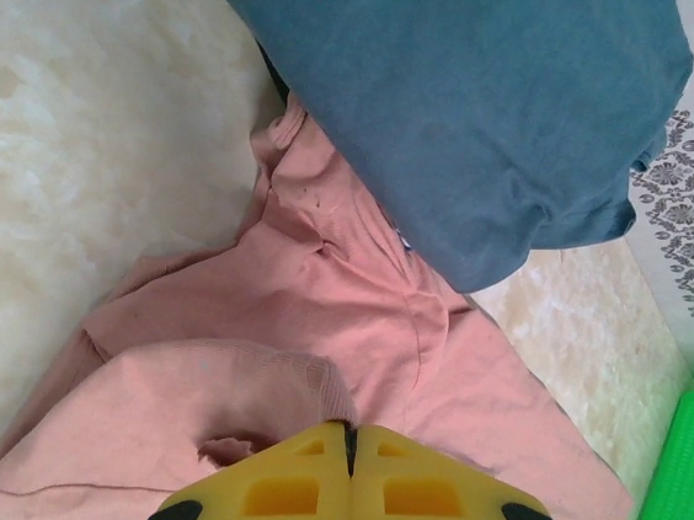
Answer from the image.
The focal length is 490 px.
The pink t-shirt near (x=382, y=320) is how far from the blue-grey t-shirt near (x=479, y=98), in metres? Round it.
~0.14 metres
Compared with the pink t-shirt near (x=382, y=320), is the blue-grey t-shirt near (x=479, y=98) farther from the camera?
no
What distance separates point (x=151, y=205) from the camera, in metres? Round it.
0.25 metres.
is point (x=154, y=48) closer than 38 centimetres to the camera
yes
